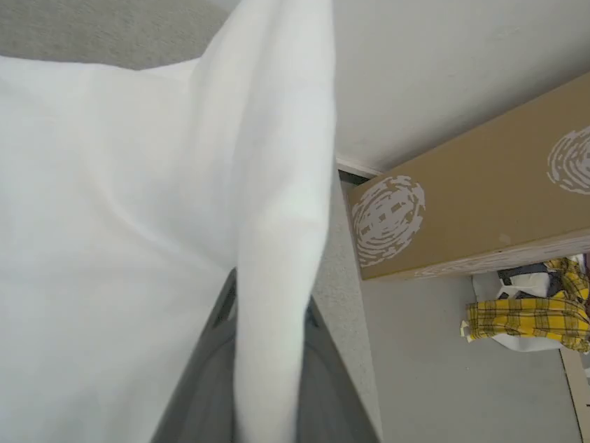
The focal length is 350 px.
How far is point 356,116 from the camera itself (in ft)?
2.418

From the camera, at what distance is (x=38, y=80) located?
0.160 metres

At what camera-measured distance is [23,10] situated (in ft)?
0.628

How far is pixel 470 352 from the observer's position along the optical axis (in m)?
1.133

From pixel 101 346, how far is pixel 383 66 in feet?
1.998

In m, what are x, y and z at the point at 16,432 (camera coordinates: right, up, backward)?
(-0.108, -0.081, -0.115)

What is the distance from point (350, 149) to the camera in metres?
0.875

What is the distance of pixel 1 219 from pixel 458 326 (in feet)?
4.109

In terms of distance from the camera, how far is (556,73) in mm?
717

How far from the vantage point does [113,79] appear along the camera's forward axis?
175 millimetres

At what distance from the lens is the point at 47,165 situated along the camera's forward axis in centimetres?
15.1

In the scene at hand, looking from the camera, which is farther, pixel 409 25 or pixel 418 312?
pixel 418 312

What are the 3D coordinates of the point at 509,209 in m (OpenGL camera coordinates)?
(0.396, 0.021, -0.669)

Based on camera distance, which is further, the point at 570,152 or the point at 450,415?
the point at 450,415

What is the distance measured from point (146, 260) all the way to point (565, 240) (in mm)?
720

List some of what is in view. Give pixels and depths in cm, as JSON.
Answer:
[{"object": "floor", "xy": [451, 414], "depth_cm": 96.2}, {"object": "brown cardboard panel", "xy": [521, 190], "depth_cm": 65.9}]

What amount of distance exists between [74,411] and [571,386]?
199.2 centimetres

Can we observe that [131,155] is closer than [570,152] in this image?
Yes
